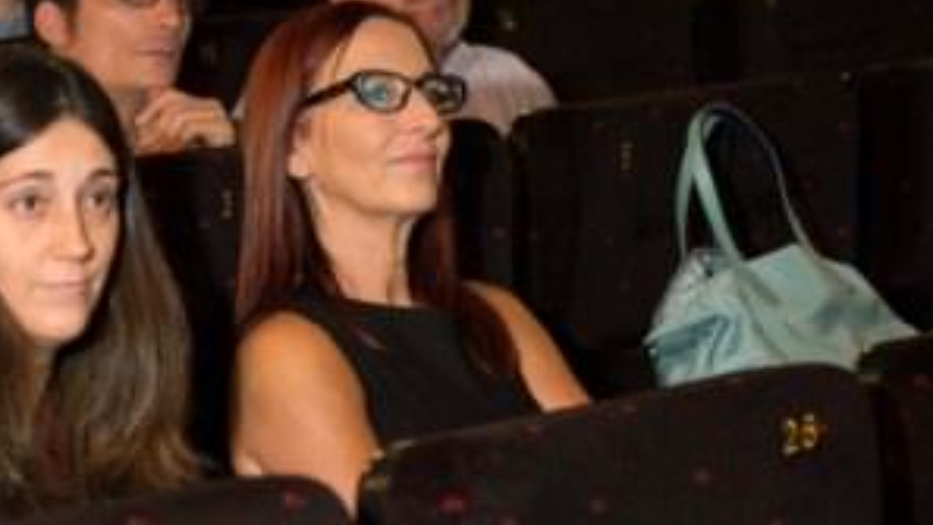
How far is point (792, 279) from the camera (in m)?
3.504
